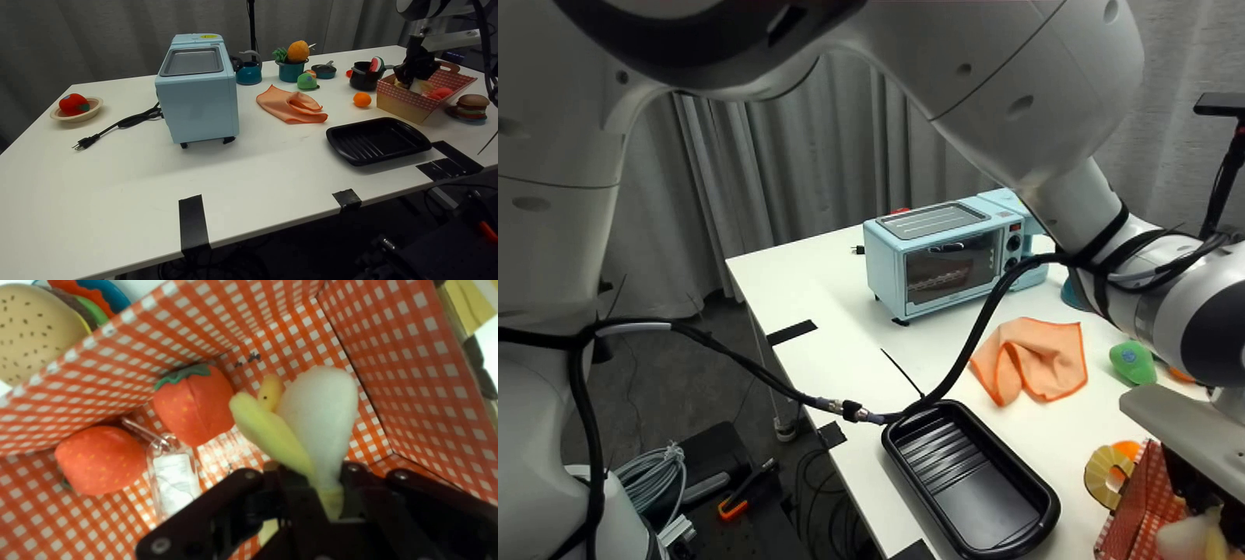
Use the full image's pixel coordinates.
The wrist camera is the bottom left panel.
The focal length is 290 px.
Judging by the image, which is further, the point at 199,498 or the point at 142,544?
the point at 199,498

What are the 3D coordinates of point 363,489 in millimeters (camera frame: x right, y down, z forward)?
(43, 26, 109)

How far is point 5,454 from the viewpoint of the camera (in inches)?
7.11

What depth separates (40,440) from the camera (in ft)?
0.623

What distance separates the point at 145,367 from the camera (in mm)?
180

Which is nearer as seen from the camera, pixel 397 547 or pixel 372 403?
pixel 397 547

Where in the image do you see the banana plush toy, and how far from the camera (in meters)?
[319,416], 0.137 meters

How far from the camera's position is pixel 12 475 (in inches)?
7.30

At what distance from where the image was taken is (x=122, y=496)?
0.794 ft

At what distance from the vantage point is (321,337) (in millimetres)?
211

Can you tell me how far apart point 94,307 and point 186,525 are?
6.45 inches

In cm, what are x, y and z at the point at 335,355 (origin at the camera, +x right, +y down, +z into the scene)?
(6.4, -4.9, 21.3)

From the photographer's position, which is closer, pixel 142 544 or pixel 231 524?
pixel 142 544

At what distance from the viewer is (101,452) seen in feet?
0.637

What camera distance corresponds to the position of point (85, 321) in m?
0.170

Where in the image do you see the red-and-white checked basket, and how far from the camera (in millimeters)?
(432, 377), 136 millimeters

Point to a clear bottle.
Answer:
(175, 478)

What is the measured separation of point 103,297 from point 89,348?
0.255 feet

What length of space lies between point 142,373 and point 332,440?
126 millimetres

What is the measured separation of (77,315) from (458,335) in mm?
191
